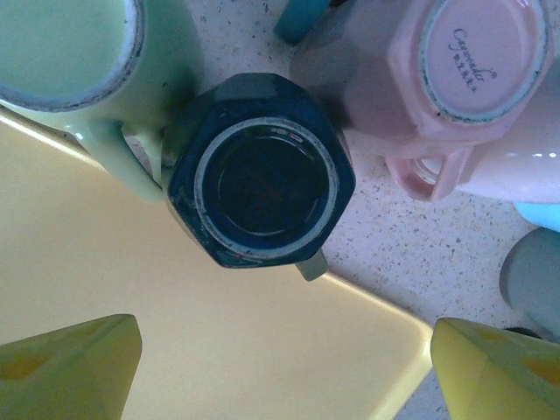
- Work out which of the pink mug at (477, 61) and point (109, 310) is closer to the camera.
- The pink mug at (477, 61) is in front.
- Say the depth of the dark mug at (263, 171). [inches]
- I'd estimate 4.3 inches.
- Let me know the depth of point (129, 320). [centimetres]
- That's 9.0 centimetres.
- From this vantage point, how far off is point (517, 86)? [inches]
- 4.6 inches.
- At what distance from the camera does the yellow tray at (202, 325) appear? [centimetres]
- Close to 24.1 centimetres.
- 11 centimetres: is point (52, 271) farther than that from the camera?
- yes
